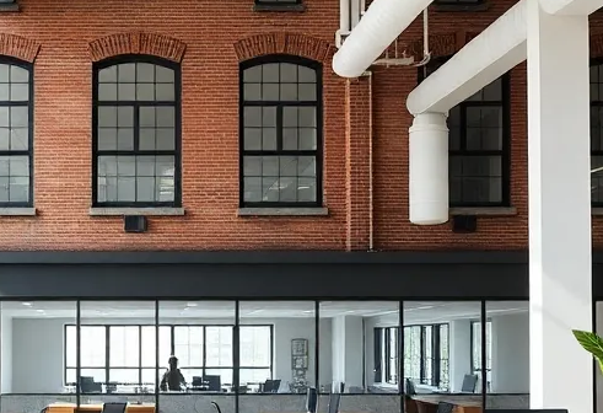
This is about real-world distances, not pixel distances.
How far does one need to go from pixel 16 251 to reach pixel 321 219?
438cm

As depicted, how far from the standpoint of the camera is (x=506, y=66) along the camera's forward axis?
13.2m

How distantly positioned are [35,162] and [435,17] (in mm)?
6105

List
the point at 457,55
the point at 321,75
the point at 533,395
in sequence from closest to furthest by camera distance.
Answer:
1. the point at 533,395
2. the point at 457,55
3. the point at 321,75

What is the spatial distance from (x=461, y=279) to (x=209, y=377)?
3831 mm

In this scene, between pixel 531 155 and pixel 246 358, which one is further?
pixel 246 358

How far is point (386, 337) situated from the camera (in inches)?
638

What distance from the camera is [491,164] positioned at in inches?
659

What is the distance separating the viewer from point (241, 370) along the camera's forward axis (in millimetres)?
15840

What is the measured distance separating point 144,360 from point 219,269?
1.70m

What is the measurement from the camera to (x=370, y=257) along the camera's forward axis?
52.2ft

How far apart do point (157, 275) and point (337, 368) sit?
2.92m

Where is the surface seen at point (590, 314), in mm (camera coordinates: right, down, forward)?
(2692, 1032, 10891)

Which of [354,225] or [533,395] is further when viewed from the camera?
[354,225]

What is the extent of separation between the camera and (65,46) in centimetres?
1585

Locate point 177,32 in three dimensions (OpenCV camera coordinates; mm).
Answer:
(-1798, -2495, 16122)

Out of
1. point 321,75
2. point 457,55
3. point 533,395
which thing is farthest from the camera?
point 321,75

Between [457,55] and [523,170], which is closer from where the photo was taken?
[457,55]

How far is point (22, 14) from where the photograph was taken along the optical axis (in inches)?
623

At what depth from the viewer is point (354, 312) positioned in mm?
16138

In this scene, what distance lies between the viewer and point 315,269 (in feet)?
52.1

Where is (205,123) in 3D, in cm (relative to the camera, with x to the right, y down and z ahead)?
(-138, -119, 1601)

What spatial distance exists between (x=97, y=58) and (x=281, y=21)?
2710 millimetres
